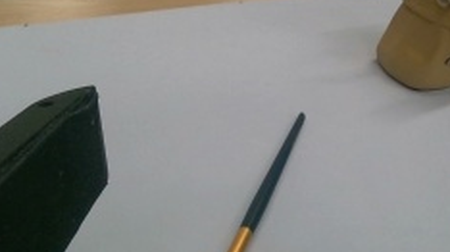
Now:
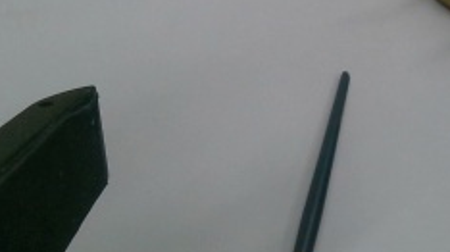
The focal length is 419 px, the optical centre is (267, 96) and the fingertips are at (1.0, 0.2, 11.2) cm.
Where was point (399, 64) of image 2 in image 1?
[348, 113]
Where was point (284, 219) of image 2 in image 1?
[237, 206]
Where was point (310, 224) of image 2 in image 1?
[258, 205]
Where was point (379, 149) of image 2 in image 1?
[323, 168]
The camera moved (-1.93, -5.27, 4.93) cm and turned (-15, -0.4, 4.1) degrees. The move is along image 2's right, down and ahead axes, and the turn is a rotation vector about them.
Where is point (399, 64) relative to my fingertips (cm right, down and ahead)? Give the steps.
Match in image 1: (348, 113)
Lens distortion: small
With the camera's turn undone = (348, 113) rotated by (15, 0.4, -4.1) degrees = (350, -4)
Disparity in y = -4 - 64 = -68 px
Pixels from centre = -4 - 96 = -100 px
Depth = (focal length × move down - pixels from centre × move ahead) / disparity = (419 × (-5.27) - (-100) × 4.93) / (-68) = (-2208.13 - (-493)) / (-68) = -1715.13 / (-68) = 25.2 cm
Right of the camera = (x - centre x) × depth / focal length = (399 - 267) × 25.2 / 419 = 7.9 cm
Down from the camera = (y - centre y) × depth / focal length = (64 - 96) × 25.2 / 419 = -1.9 cm
Offset = (right, down, depth) - fingertips = (7.9, -1.9, 25.2) - (1.0, 0.2, 11.2) = (6.9, -2.1, 14.0) cm
If I closed now, would that point be between the fingertips? no
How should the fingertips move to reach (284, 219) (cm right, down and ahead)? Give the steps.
Match in image 1: (237, 206)
Lens distortion: small
With the camera's turn undone = (237, 206) rotated by (15, 0.4, -4.1) degrees = (245, 96)
Disparity in y = 96 - 219 = -123 px
Pixels from centre = 96 - 96 = 0 px
Depth = (focal length × move down - pixels from centre × move ahead) / disparity = (419 × (-5.27) - 0 × 4.93) / (-123) = (-2208.13 - 0) / (-123) = -2208.13 / (-123) = 18.0 cm
Right of the camera = (x - centre x) × depth / focal length = (284 - 267) × 18.0 / 419 = 0.7 cm
Down from the camera = (y - centre y) × depth / focal length = (219 - 96) × 18.0 / 419 = 5.3 cm
Offset = (right, down, depth) - fingertips = (0.7, 5.3, 18.0) - (1.0, 0.2, 11.2) = (-0.3, 5.1, 6.8) cm
If I closed now, would that point be between the fingertips? no
